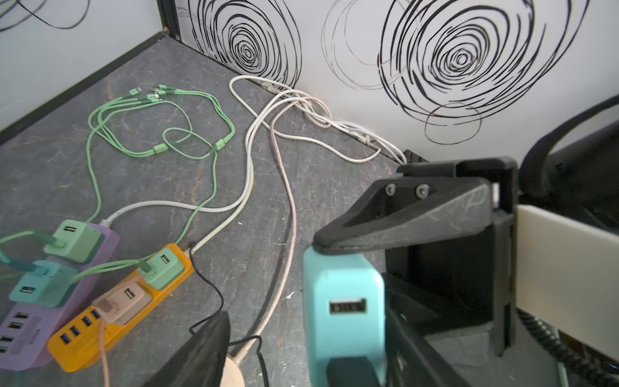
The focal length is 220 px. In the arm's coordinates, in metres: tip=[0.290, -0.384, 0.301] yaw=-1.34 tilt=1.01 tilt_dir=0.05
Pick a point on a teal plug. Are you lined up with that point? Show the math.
Teal plug: at (342, 282)
Where the gripper would land if lowered vertically: (305, 321)
Offset right in the image: about 0.003 m
Offset up in the image: about 0.010 m
Image right, in the arm's axes = (cos(yaw), sin(yaw)) = (cos(-1.34), sin(-1.34)) = (0.229, -0.973)
Image up, in the arm's axes = (-sin(yaw), cos(yaw)) = (0.973, 0.229)
Move = offset right * image right + offset up * image up = 0.003 * (0.229, -0.973) + 0.010 * (0.973, 0.229) = (0.010, -0.001) m
New position = tip + move = (0.290, -0.384) + (0.010, -0.001) = (0.300, -0.385) m
Length of the move = sqrt(0.010^2 + (-0.001)^2) = 0.010 m
Lined up (within 0.02 m)? 0.010 < 0.02, so yes
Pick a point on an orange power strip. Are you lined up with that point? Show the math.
Orange power strip: at (74, 350)
Where the gripper would land if lowered vertically: (305, 321)
Offset right in the image: about -0.202 m
Offset up in the image: about -0.022 m
Image right, in the arm's axes = (cos(yaw), sin(yaw)) = (cos(-1.34), sin(-1.34)) = (0.229, -0.973)
Image up, in the arm's axes = (-sin(yaw), cos(yaw)) = (0.973, 0.229)
Move = offset right * image right + offset up * image up = -0.202 * (0.229, -0.973) + (-0.022) * (0.973, 0.229) = (-0.068, 0.192) m
New position = tip + move = (0.290, -0.384) + (-0.068, 0.192) = (0.222, -0.192) m
Length of the move = sqrt((-0.068)^2 + 0.192^2) = 0.204 m
Lined up (within 0.02 m)? 0.204 >= 0.02, so no
